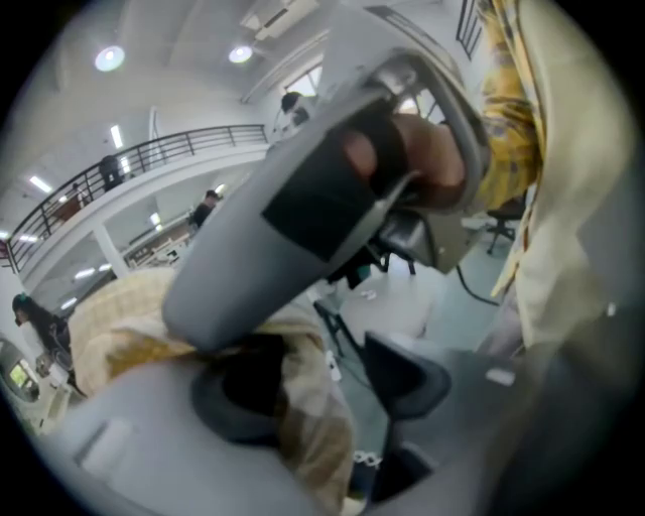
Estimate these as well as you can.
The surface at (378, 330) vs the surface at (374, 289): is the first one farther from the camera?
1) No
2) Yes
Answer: 1
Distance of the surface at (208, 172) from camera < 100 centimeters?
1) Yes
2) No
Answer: 2
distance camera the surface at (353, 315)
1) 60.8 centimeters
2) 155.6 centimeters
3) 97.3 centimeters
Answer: 1
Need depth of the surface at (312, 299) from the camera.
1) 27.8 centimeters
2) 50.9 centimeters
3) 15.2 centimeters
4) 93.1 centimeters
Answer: 2
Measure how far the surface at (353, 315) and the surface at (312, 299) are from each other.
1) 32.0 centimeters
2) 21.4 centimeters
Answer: 2
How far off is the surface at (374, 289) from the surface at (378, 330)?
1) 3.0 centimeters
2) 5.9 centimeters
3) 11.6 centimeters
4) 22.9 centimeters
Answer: 4
